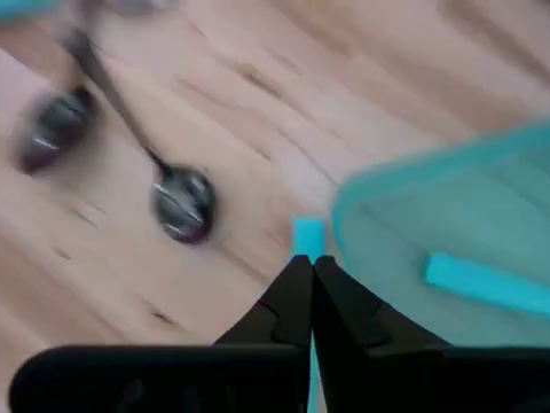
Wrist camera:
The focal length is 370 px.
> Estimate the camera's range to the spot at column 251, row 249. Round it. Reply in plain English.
Around 22 centimetres.
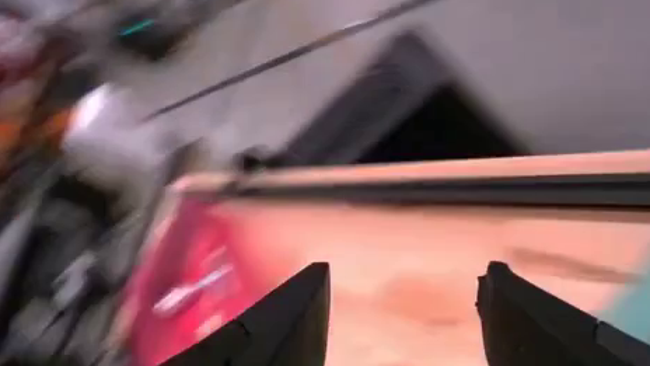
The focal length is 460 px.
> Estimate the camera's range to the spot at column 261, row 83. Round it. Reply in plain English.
Around 298 centimetres.
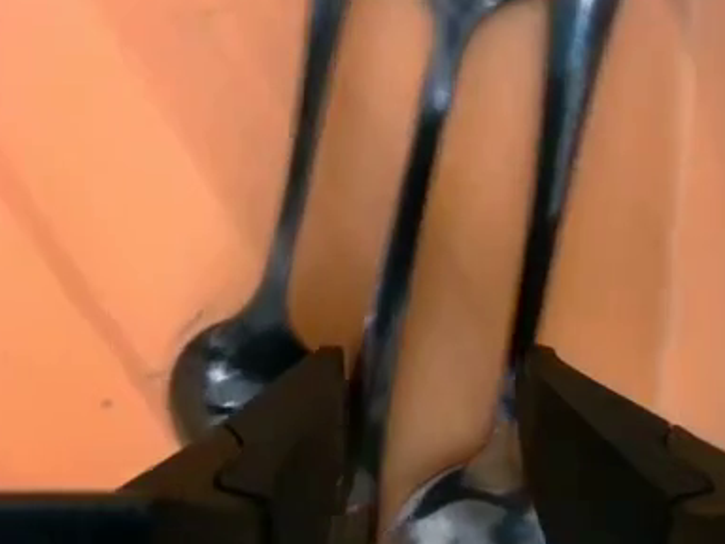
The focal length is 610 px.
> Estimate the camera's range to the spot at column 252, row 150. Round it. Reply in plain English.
Around 12 centimetres.
